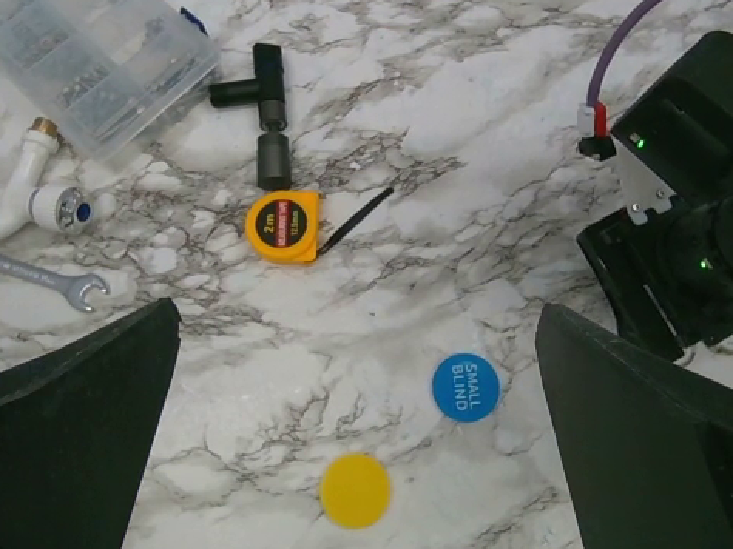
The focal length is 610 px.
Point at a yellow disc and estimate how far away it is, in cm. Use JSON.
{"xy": [355, 491], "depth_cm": 42.7}
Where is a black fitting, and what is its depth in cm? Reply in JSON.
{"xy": [264, 97], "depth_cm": 49.9}
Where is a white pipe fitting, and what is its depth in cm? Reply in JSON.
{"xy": [25, 185], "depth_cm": 47.2}
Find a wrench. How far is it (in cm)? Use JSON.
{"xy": [20, 270], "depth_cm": 47.1}
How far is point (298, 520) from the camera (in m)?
0.42
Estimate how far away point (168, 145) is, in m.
0.51
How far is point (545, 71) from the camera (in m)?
0.53
